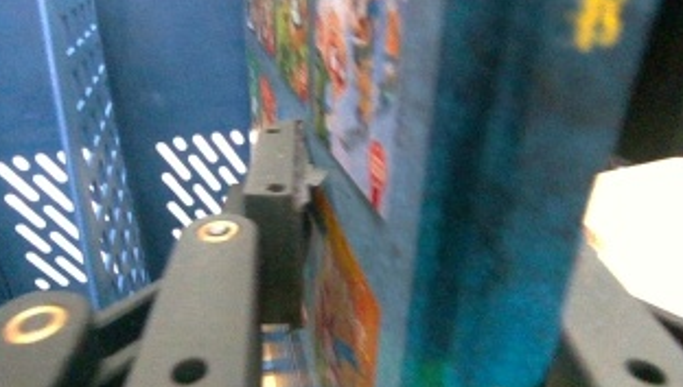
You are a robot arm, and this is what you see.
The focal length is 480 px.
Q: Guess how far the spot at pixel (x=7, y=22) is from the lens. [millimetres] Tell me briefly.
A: I'd say 210 mm.
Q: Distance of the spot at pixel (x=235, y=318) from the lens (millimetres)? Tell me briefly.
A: Looks like 59 mm.
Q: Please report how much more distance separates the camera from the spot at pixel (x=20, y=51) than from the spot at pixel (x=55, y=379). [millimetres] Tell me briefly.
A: by 166 mm
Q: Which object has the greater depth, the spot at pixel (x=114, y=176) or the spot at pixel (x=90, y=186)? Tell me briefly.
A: I think the spot at pixel (x=114, y=176).
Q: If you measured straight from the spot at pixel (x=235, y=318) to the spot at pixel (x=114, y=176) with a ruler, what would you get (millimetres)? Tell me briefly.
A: I'd say 178 mm.
